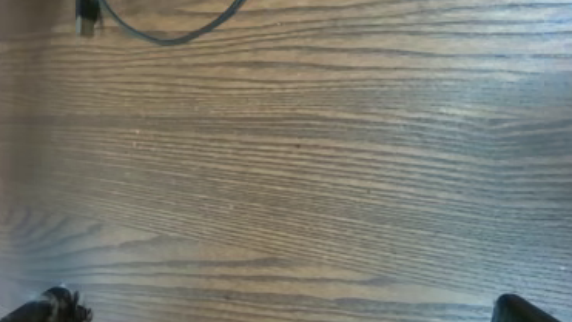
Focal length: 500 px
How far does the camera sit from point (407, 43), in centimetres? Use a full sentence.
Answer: Point (407, 43) appears at a camera distance of 24.8 centimetres.
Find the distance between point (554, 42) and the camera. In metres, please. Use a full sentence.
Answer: Point (554, 42) lies at roughly 0.211 metres from the camera.
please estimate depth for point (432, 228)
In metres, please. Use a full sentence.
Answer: Measured from the camera, point (432, 228) is 0.261 metres away.
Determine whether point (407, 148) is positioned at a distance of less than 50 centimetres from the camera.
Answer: yes
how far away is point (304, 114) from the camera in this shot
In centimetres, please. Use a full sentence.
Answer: Point (304, 114) appears at a camera distance of 29.0 centimetres.
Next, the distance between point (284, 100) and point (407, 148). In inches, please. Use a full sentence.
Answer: The distance from point (284, 100) to point (407, 148) is 3.1 inches.
